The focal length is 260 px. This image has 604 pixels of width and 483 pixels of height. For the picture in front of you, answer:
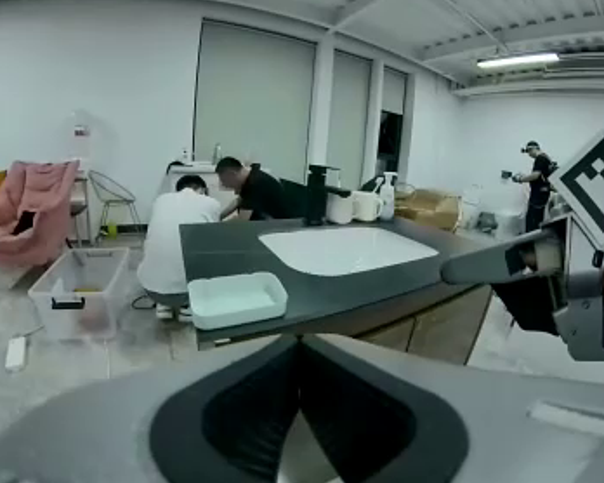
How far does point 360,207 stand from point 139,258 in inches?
83.61

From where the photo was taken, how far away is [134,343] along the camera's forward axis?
118.0 centimetres

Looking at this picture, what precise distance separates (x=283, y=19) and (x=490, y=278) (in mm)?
3815

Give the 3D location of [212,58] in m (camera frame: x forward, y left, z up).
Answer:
(2.559, 1.066, 2.151)

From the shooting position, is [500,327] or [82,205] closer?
[500,327]

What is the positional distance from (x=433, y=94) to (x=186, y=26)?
4149mm

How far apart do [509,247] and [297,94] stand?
3.63 meters

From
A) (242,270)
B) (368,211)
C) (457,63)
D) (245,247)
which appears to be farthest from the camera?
(457,63)

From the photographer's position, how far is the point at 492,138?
13.015ft

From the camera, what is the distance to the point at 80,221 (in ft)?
6.94

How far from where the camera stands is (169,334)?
129.3cm

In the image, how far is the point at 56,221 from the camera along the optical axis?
1.42m

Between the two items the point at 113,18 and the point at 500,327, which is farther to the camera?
the point at 113,18

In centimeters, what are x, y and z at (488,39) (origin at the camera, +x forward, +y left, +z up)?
(246.8, -255.3, 264.4)

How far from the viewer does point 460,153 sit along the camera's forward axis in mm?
4568

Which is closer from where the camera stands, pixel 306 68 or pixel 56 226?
pixel 56 226

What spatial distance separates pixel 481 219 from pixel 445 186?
101.9 centimetres

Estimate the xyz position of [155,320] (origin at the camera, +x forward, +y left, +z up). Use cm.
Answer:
(137.3, 83.2, -46.8)

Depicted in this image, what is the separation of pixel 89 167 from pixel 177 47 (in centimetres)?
162.7

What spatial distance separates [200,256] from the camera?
498 millimetres

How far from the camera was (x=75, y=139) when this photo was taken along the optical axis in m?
1.93

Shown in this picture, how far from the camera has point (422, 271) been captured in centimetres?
52.1

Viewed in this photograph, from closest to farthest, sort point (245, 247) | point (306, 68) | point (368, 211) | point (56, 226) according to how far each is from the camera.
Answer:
point (245, 247)
point (368, 211)
point (56, 226)
point (306, 68)
